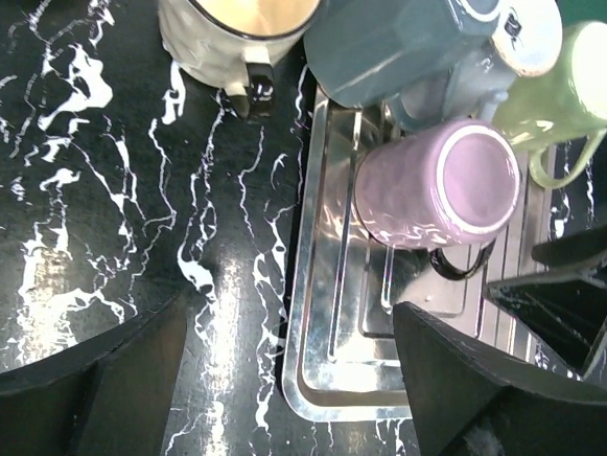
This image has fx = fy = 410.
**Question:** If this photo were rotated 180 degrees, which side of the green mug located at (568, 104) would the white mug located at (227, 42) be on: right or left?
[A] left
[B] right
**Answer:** [B]

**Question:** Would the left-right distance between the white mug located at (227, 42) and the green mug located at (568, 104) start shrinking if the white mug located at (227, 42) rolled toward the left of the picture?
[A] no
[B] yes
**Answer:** [A]

